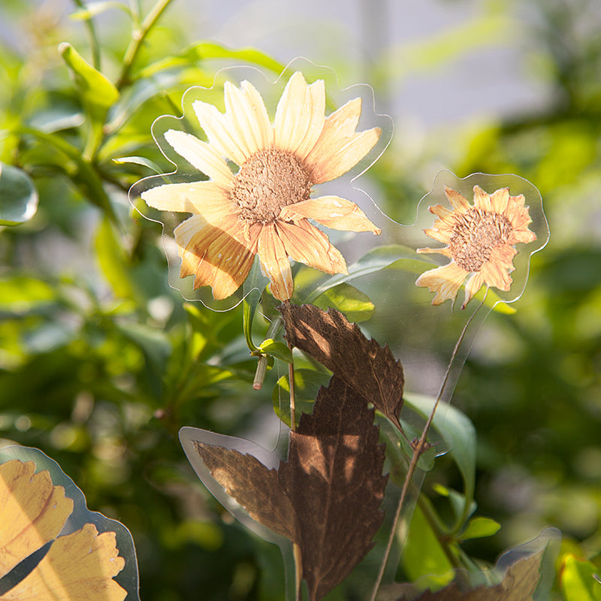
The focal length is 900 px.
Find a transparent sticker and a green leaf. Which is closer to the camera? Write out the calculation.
Transparent sticker: pixel (262, 179), depth ≈ 16.1 cm
Green leaf: pixel (213, 53), depth ≈ 20.7 cm
Comparison: 16.1 < 20.7
Closer: transparent sticker
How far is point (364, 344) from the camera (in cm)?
15.9
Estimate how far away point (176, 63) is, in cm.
20.8
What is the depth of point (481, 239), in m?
0.165
